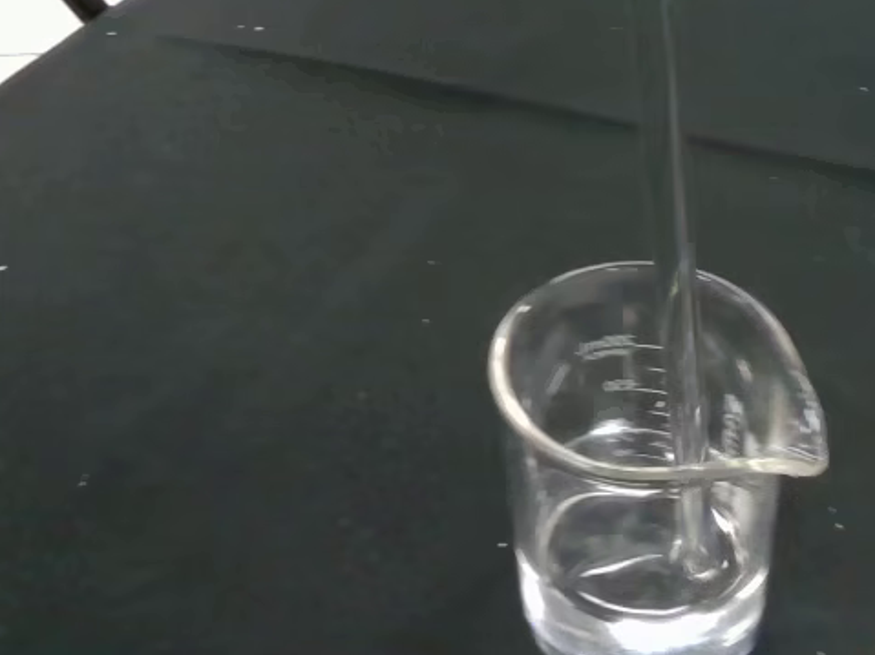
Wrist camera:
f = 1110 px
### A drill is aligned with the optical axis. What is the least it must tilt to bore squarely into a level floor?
approximately 45 degrees

